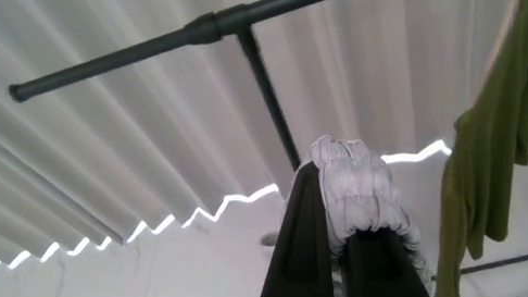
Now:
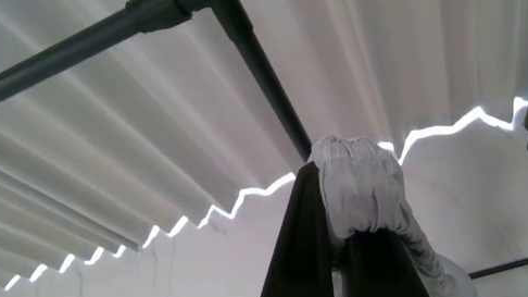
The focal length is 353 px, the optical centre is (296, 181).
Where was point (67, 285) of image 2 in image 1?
[48, 275]
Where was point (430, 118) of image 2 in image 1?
[398, 145]
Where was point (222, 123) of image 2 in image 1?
[217, 132]
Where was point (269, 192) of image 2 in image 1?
[252, 199]
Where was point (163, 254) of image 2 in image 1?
[146, 250]
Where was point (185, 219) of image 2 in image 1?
[171, 218]
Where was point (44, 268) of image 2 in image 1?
[26, 254]
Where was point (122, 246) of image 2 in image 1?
[108, 238]
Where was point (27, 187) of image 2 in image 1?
[31, 172]
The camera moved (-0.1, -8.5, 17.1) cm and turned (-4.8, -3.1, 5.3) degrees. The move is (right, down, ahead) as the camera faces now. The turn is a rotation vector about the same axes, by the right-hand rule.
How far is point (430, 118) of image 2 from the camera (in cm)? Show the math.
Match in image 1: (398, 145)
Lens distortion: small
Corrected for the turn = (398, 145) rotated by (4.8, 3.1, -5.3) degrees = (415, 103)
Shift in x = 415 − 430 = -15 px
Pixels from centre = 415 − 296 = 119 px
Depth = (focal length × move right − pixels from centre × move ahead) ÷ shift = (353 × (-0.1) − 119 × 17.1) ÷ (-15) = (-35.3 − 2034.9) ÷ (-15) = -2070.2 ÷ (-15) = 138.0 cm
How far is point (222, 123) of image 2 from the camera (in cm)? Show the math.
Match in image 1: (217, 132)
Lens distortion: small
Corrected for the turn = (217, 132) rotated by (4.8, 3.1, -5.3) degrees = (230, 109)
Shift in y = 109 − 123 = -14 px
Pixels from centre = 109 − 181 = -72 px
Depth = (focal length × move down − pixels from centre × move ahead) ÷ shift = (353 × (-8.5) − (-72) × 17.1) ÷ (-14) = (-3000.5 − (-1231.2)) ÷ (-14) = -1769.3 ÷ (-14) = 126.4 cm
